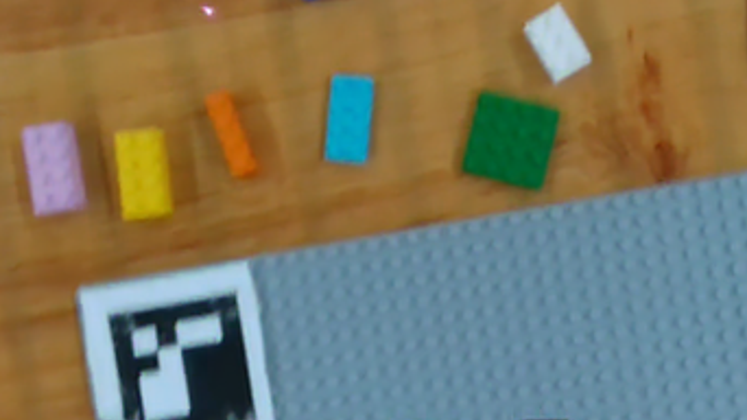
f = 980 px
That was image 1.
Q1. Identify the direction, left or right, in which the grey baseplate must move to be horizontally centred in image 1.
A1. left

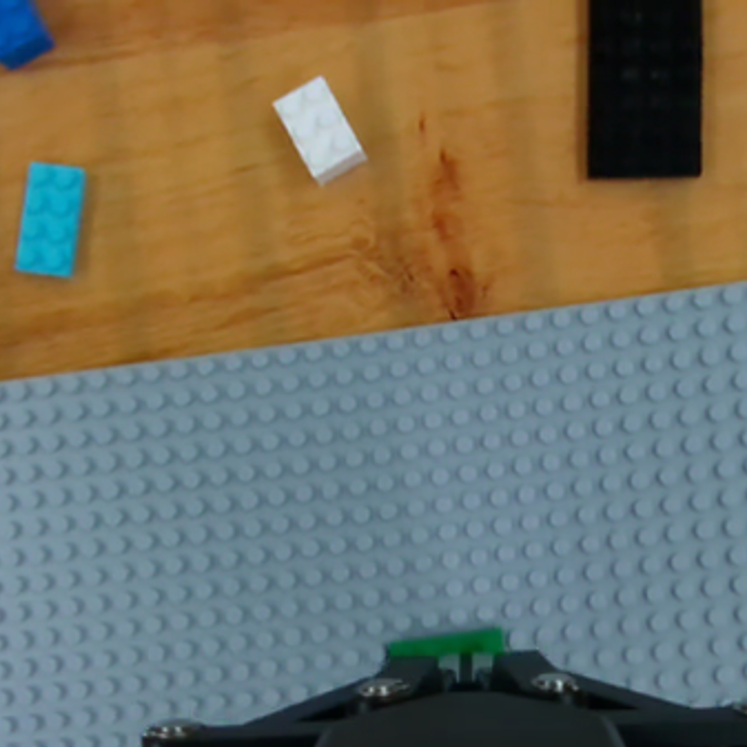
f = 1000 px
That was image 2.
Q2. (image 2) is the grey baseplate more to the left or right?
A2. left

